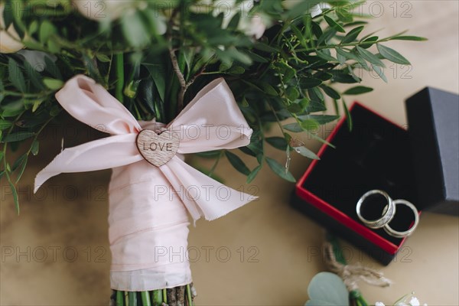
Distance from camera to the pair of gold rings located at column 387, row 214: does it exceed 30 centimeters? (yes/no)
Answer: Yes
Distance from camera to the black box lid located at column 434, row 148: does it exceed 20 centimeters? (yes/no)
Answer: Yes
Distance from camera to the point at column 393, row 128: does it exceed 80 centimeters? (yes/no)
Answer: No
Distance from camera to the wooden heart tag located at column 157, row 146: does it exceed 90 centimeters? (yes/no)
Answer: No
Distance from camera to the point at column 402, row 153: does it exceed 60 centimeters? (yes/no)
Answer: No
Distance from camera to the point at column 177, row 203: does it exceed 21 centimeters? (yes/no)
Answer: Yes
